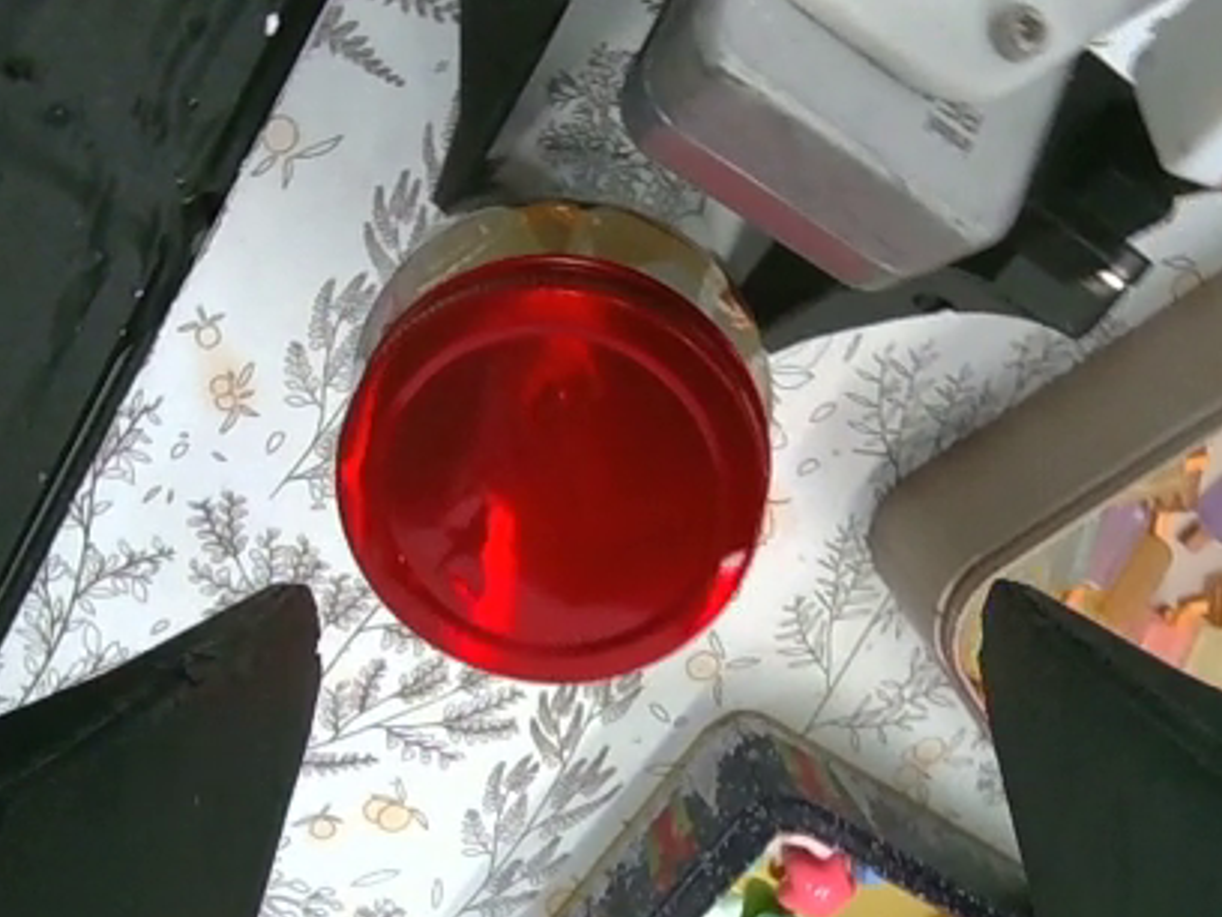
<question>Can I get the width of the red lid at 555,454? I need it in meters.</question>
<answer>0.062 meters</answer>
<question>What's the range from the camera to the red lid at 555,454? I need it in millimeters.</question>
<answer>168 millimeters</answer>
